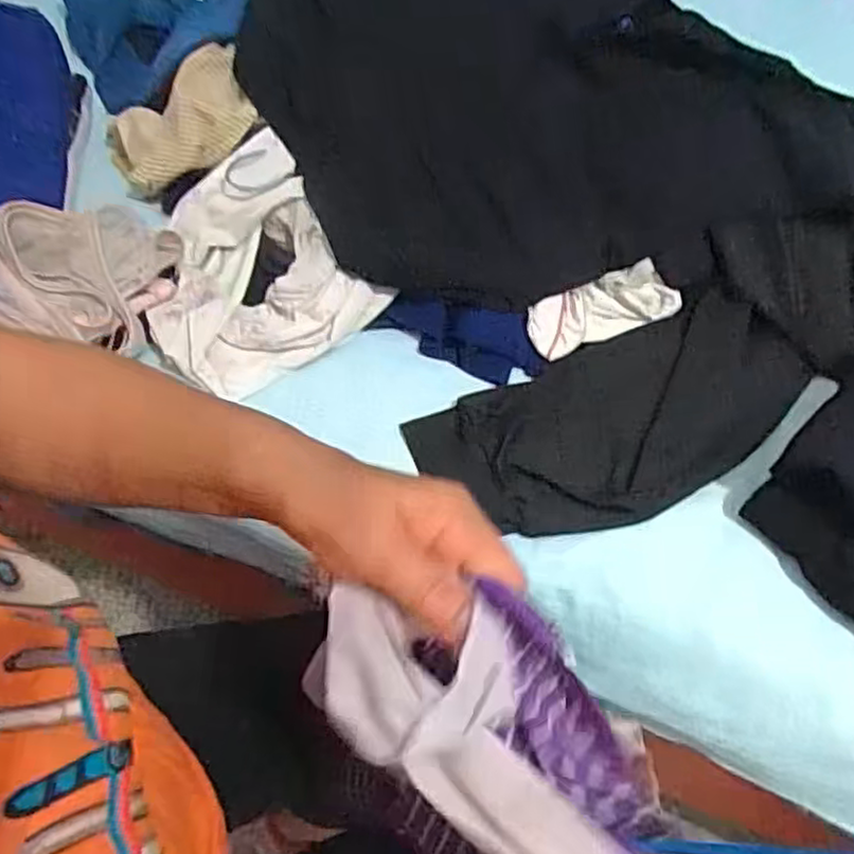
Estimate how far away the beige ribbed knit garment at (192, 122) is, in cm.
70.2
